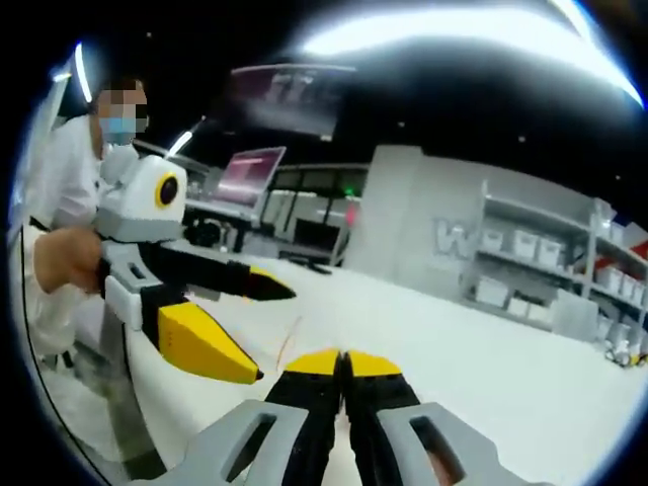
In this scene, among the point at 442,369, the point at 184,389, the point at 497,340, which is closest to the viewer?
the point at 184,389

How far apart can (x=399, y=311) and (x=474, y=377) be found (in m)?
0.31

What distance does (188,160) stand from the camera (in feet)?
13.83

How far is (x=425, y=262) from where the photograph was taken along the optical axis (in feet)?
8.88

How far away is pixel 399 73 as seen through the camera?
191.3 cm

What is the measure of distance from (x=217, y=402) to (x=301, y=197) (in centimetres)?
469.8

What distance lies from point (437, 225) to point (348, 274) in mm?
2165

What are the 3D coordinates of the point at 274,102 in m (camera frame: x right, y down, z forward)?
(-0.235, -0.552, 0.633)

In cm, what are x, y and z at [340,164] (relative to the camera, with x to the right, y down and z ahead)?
(5.6, -171.5, 401.3)

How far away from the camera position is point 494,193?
226.9 centimetres

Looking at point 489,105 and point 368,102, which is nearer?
point 489,105

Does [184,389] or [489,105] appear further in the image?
[489,105]

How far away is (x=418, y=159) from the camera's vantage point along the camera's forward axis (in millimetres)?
2955

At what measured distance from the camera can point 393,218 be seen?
3071mm

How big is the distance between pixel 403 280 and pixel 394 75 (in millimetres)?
2798

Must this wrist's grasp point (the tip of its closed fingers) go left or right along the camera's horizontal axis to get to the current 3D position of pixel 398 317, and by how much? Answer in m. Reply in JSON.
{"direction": "right", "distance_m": 0.128}

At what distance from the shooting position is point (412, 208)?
2.92 metres

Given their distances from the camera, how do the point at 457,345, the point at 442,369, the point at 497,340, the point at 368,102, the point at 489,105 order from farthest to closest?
the point at 368,102, the point at 489,105, the point at 497,340, the point at 457,345, the point at 442,369

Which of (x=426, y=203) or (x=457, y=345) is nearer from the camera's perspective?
(x=457, y=345)

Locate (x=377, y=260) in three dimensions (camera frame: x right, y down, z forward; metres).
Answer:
(0.579, 0.145, 3.125)

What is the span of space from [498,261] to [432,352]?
2535 millimetres

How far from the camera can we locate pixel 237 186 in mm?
704

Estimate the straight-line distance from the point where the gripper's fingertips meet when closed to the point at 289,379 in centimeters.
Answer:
6.3

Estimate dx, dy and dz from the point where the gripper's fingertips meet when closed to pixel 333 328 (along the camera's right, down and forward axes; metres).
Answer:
(-0.018, 0.061, 0.179)

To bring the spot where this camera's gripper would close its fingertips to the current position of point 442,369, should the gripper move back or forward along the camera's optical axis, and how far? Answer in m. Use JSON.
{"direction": "forward", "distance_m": 0.108}

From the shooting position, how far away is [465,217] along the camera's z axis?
8.118 feet

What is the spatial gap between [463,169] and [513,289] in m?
1.78
